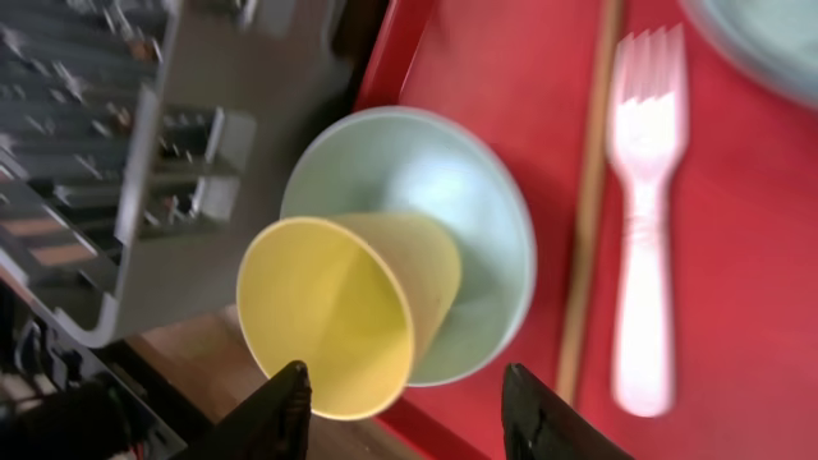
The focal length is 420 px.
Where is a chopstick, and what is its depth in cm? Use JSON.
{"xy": [588, 219], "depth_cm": 18.0}
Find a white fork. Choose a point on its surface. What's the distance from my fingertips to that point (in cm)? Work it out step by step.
Where the fingertips would meet: at (404, 381), depth ≈ 9.5 cm
White fork: at (646, 230), depth ≈ 16.7 cm
Forward = object depth − fingertip depth = 16.7 − 9.5 = 7.2 cm
Right of the fingertips ≈ 9.8 cm
Down from the fingertips ≈ -3.4 cm
Distance = √(forward² + right² + down²) = √(7.2² + 9.8² + (-3.4)²) = 12.6 cm
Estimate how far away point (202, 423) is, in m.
0.322
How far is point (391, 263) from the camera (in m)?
0.135
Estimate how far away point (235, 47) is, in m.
0.163
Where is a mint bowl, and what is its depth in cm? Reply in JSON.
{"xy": [473, 203], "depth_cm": 20.0}
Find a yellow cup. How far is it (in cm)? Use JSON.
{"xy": [345, 313], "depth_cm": 19.3}
